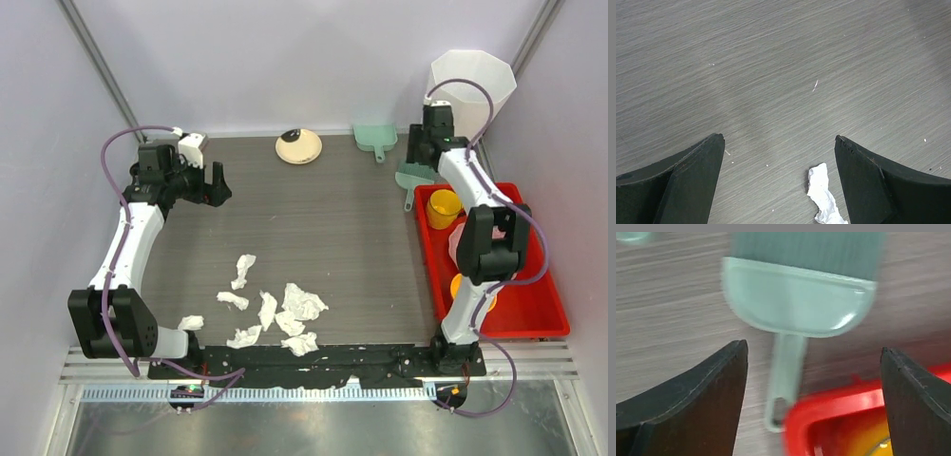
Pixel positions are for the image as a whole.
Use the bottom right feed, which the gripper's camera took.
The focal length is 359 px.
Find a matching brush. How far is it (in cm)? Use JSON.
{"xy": [805, 266], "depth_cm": 29.0}
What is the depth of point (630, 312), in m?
0.276
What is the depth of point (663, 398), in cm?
8.6
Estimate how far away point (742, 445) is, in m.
0.290
